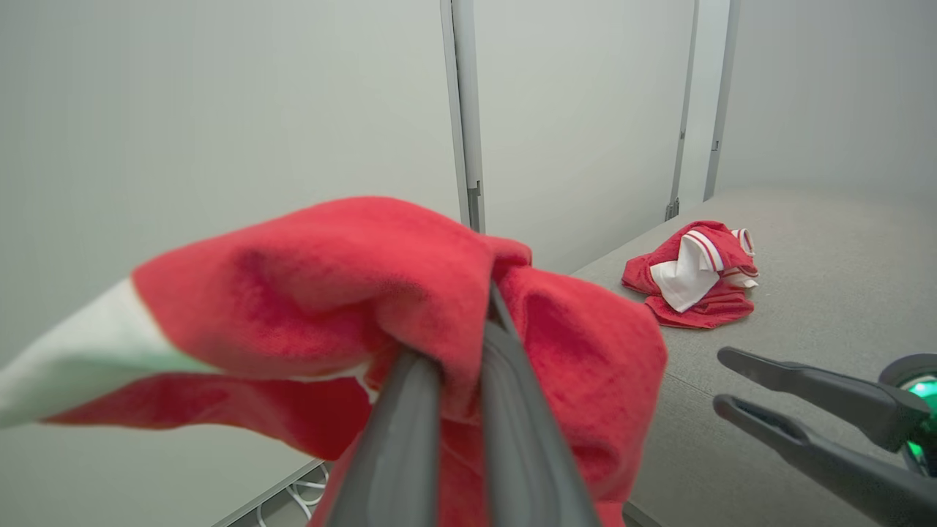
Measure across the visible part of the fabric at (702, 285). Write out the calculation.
Physical size ≈ 13.4 cm
Edges: (672, 236), (725, 323)
Size in pixels = √((725 − 672)² + (323 − 236)²) = 102 px
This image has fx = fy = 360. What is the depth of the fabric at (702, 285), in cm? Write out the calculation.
Depth = focal length × physical size ÷ size in pixels = 360 × 13.4 ÷ 102 = 47.3 cm
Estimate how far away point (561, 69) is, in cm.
85.6
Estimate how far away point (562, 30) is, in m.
0.824
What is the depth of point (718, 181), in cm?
129.4
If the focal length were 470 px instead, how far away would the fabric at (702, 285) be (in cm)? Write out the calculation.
Depth = focal length × physical size ÷ size in pixels = 470 × 13.4 ÷ 102 = 61.7 cm
